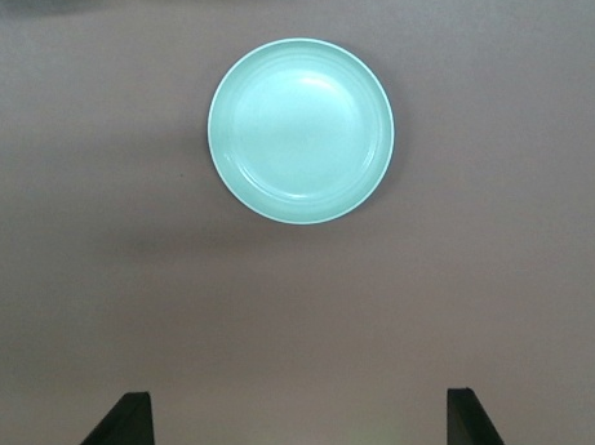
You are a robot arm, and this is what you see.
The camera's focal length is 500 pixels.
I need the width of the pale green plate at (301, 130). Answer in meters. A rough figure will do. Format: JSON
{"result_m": 0.20}
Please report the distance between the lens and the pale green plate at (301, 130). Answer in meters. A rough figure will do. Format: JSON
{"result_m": 0.54}
